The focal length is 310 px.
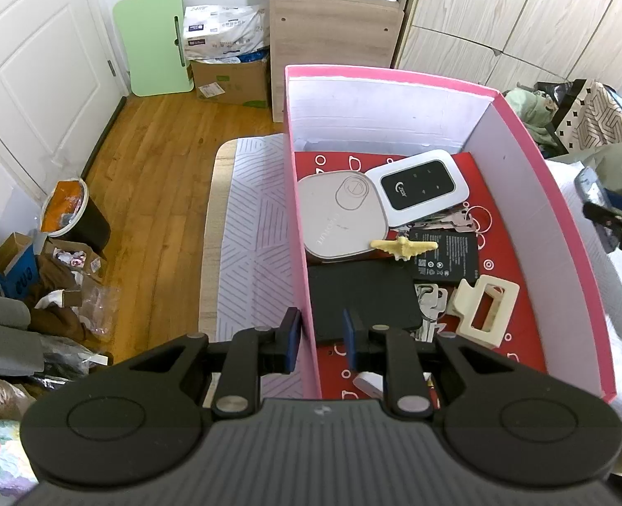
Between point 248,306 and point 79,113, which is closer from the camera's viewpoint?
point 248,306

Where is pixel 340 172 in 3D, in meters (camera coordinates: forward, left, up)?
(0.257, -0.025, 0.068)

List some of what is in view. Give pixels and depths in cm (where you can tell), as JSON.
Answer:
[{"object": "white router", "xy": [417, 186], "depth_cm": 27.1}, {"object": "pink box", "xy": [304, 244]}]

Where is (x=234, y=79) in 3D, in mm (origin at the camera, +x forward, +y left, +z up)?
(1181, 343, 758)

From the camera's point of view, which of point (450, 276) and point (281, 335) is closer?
point (281, 335)

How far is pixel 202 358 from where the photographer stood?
83 mm

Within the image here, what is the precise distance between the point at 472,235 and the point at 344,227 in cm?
11.9

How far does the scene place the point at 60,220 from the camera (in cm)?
78.7

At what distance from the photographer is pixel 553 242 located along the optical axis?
0.645 feet

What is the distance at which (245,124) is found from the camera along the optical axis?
128.1 centimetres

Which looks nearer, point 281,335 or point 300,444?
point 300,444

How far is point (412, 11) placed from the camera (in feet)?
2.47

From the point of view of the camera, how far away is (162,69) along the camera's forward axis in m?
1.24

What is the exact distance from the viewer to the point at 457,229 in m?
0.26

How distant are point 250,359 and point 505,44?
128.9cm

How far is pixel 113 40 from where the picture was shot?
1.04 metres

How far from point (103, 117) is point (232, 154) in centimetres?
143.5

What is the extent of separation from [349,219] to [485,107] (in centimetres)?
18.9
